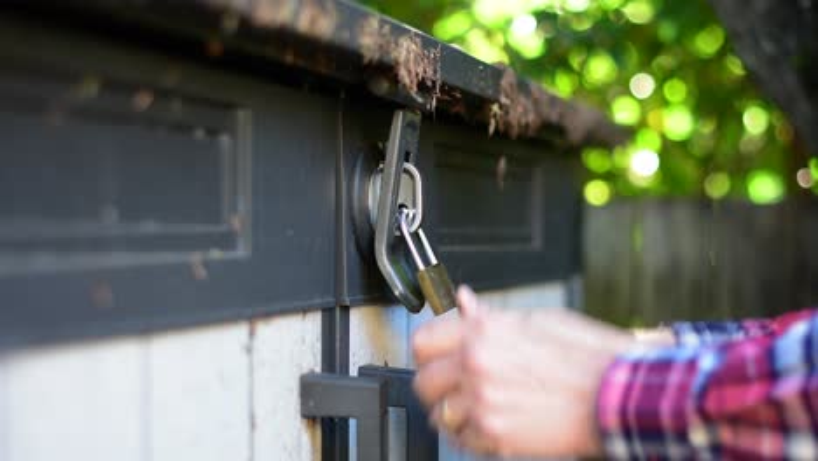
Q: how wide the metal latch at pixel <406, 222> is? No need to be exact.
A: Approx. 1 inch
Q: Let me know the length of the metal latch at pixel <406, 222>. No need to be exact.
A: Approx. 5 inches
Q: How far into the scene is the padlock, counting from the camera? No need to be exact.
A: Approx. 35 inches
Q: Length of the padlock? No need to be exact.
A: Approx. 3 inches
